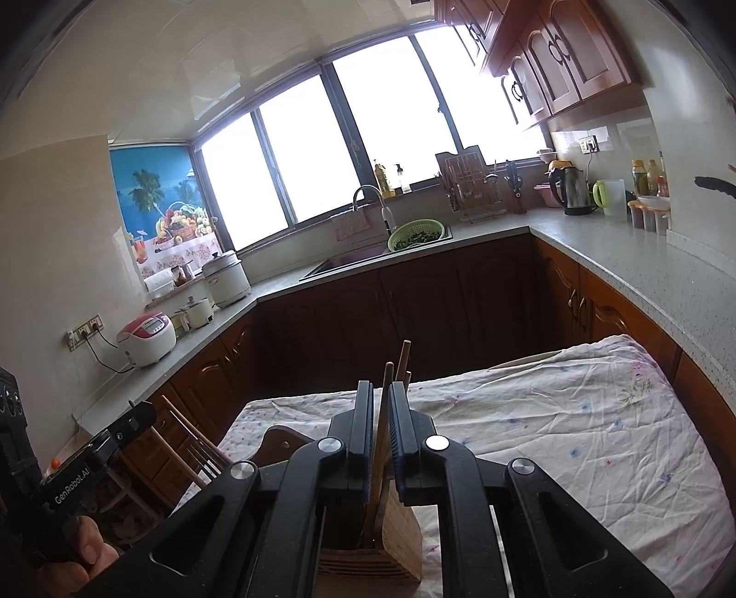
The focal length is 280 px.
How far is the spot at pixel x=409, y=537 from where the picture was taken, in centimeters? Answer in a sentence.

Along the camera's viewing axis, the spot at pixel x=409, y=537 is 18.4 cm out.

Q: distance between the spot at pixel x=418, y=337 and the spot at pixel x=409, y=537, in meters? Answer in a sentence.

distance from the spot at pixel x=418, y=337 to the spot at pixel x=409, y=537 is roughly 1.219 m

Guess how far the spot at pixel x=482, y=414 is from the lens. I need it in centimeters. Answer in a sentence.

In this image, the depth of the spot at pixel x=482, y=414 is roughly 36.0 cm.

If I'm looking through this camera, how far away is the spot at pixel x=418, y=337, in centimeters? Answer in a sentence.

Measured from the camera, the spot at pixel x=418, y=337 is 138.5 cm away.

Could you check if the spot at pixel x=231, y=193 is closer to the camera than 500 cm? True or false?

true

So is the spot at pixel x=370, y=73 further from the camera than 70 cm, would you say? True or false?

true

